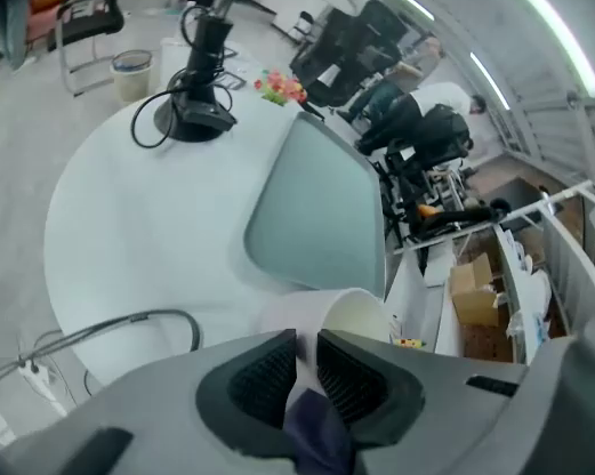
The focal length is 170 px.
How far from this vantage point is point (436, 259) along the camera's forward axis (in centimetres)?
188.0

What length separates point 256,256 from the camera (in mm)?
181

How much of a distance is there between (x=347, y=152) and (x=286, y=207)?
250mm

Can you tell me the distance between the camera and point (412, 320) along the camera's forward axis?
46.90 inches

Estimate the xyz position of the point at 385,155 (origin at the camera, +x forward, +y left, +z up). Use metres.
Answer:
(1.531, -0.869, 0.829)

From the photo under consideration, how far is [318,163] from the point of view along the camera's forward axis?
0.965 ft

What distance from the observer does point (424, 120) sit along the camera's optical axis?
1.113 meters

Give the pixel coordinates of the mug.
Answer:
(344,314)

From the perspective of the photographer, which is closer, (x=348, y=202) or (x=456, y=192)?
(x=348, y=202)

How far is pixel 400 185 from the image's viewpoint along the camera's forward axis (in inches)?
53.95

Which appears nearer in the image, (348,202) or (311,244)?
(311,244)

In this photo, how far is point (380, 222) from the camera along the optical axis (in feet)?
1.080

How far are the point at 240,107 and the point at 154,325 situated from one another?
12.33 inches

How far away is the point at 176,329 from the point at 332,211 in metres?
0.251

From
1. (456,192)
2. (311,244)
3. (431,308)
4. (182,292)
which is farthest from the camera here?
(456,192)

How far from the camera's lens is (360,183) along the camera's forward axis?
35.5 centimetres

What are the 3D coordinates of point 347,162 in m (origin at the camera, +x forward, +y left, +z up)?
(0.356, -0.109, 0.166)

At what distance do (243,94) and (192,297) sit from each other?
335mm
